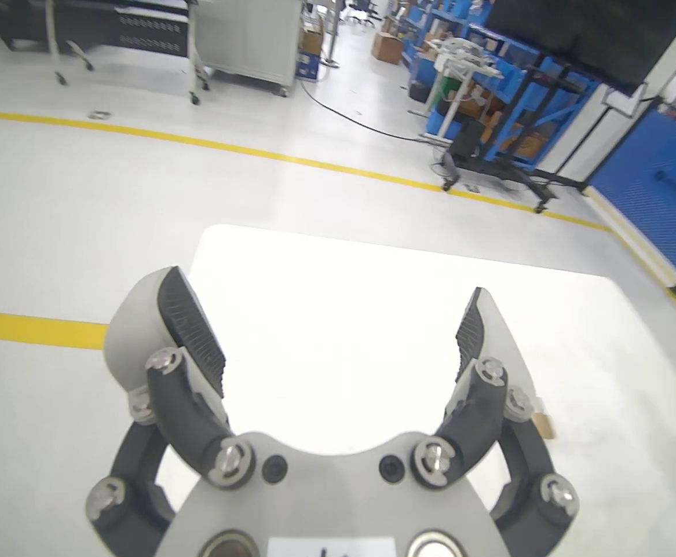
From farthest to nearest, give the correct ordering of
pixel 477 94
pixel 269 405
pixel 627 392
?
pixel 477 94 → pixel 627 392 → pixel 269 405

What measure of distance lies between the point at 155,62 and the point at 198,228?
2474 millimetres

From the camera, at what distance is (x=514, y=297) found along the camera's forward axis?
1.788ft

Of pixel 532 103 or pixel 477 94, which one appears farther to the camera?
pixel 477 94

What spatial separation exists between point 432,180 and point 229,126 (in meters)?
1.705

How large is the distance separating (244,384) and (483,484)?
0.318 meters

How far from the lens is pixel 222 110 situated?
7.445ft

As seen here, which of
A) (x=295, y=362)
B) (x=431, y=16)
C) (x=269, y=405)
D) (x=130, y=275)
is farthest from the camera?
(x=431, y=16)

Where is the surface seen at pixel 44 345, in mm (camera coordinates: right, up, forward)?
(-1025, -236, 901)

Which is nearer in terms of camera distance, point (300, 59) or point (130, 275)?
point (130, 275)

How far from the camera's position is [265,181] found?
70.58 inches

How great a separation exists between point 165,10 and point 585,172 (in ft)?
13.975

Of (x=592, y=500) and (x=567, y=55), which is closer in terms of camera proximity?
(x=592, y=500)

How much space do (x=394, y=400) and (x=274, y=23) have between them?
326.1cm

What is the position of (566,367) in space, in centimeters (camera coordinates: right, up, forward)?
(40.2, -15.8, 46.5)

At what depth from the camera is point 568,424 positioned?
398 millimetres

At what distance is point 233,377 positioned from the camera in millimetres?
332

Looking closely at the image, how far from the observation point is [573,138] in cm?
256.5

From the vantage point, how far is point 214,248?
43.8 centimetres

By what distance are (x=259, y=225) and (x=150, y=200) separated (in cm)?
59.0

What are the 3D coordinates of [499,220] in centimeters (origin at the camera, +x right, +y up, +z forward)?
(126.9, 45.8, 214.2)

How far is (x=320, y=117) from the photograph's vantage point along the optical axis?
263.4 cm

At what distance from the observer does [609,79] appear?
1.775m
